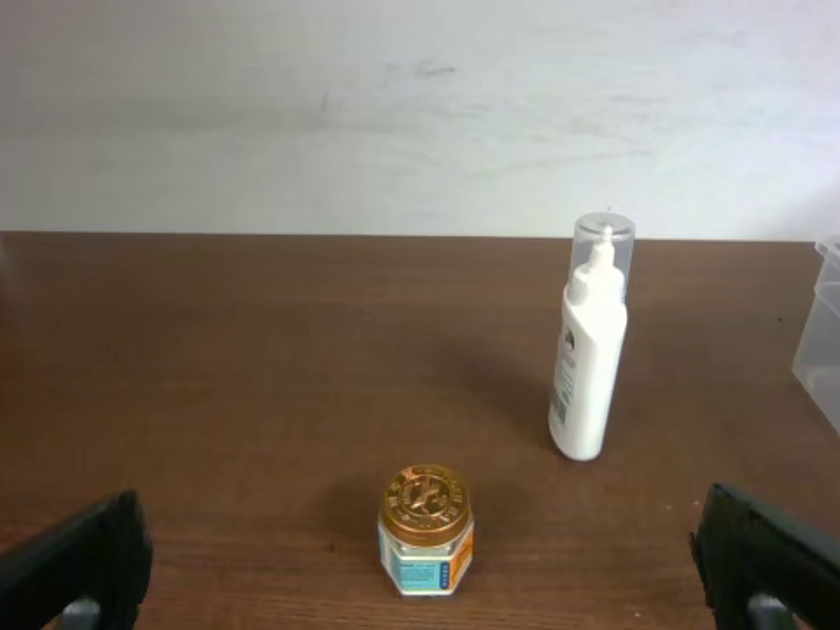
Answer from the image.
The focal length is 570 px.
Input: In this photo, is the gripper on the right or the left side of the white squeeze bottle?
Output: Left
Input: The small gold-lidded jar stays where it is. Does the white squeeze bottle need to be moved left or right to reach it?
Output: Left
Input: To get to the white squeeze bottle, does the small gold-lidded jar need to travel up or down in the frame?
Output: Up
